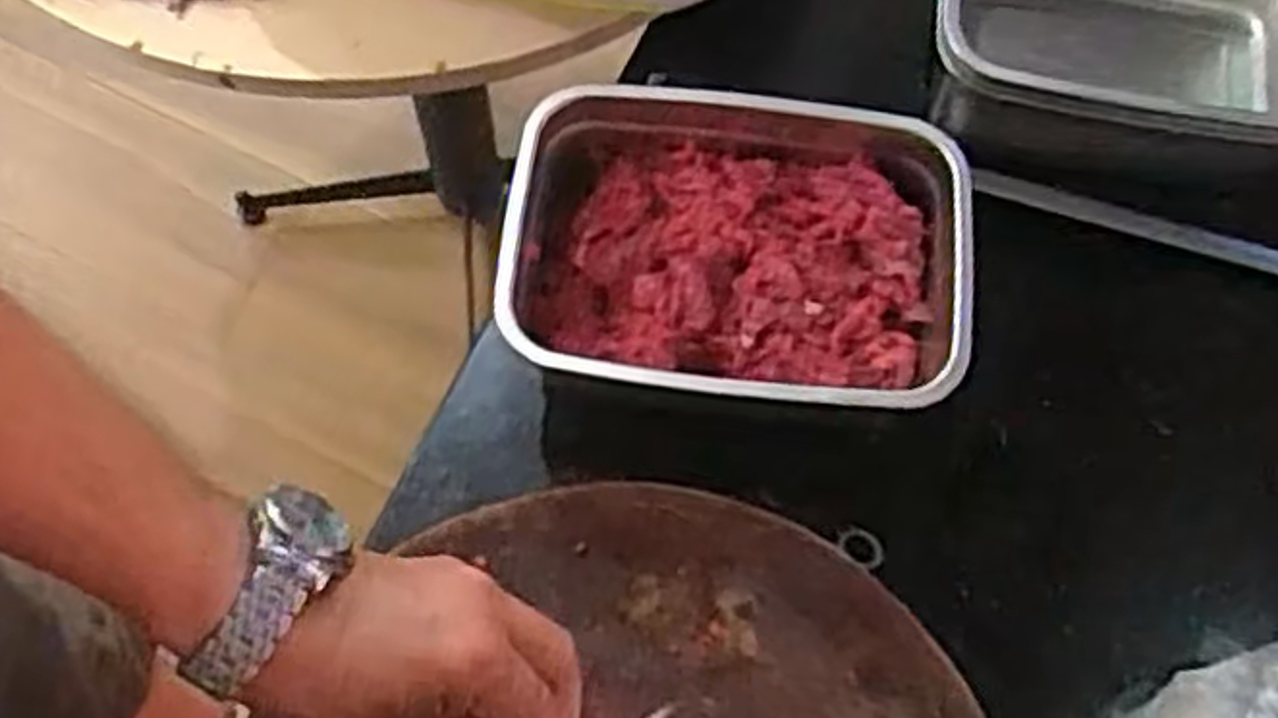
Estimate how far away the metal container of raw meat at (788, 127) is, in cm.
60.7
